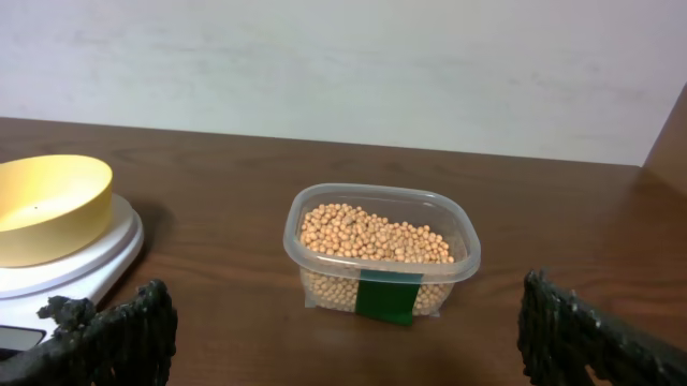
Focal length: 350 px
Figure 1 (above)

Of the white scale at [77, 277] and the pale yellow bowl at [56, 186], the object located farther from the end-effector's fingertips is the pale yellow bowl.
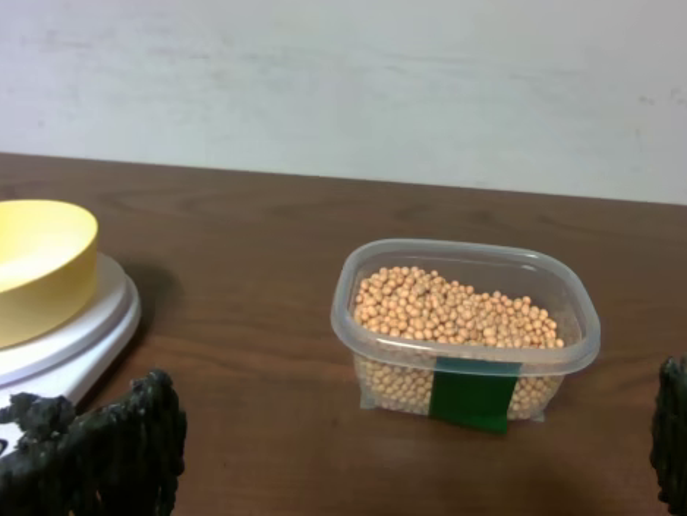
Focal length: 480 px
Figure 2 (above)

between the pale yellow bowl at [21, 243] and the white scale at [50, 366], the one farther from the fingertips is the pale yellow bowl.
